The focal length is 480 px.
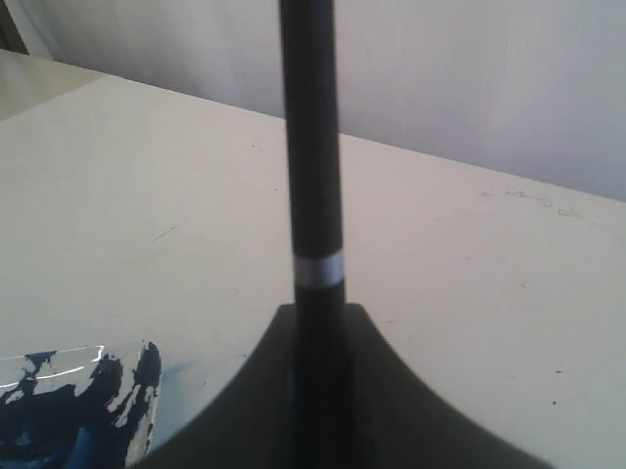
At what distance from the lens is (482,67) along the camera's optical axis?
514 mm

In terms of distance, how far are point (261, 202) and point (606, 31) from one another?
364 millimetres

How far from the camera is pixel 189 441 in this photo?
70 millimetres

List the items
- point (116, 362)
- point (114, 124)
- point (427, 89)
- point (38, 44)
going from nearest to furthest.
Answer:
point (116, 362)
point (427, 89)
point (114, 124)
point (38, 44)

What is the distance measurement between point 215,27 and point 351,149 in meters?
0.407

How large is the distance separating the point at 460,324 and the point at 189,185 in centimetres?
39.1

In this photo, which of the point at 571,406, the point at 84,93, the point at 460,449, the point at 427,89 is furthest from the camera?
the point at 84,93

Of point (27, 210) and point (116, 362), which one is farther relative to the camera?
point (27, 210)

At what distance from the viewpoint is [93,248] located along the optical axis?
537mm

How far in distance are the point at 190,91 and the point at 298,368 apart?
103.4 cm

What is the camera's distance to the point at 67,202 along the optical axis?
0.642 meters

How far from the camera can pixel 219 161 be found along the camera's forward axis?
65.3cm

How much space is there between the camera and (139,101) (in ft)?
3.098

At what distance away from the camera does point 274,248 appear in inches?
18.49

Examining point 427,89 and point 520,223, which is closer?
point 520,223

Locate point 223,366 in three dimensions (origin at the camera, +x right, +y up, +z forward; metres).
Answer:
(-0.066, -0.115, 0.364)

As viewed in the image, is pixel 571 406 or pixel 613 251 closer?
pixel 571 406

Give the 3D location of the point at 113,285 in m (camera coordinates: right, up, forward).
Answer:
(-0.193, -0.070, 0.473)

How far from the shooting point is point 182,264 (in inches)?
18.86

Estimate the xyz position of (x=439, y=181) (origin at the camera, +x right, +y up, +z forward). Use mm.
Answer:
(135, 35, 508)

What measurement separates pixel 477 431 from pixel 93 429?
1.124 ft

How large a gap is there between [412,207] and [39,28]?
1.651 metres

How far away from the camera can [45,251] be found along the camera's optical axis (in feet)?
1.807
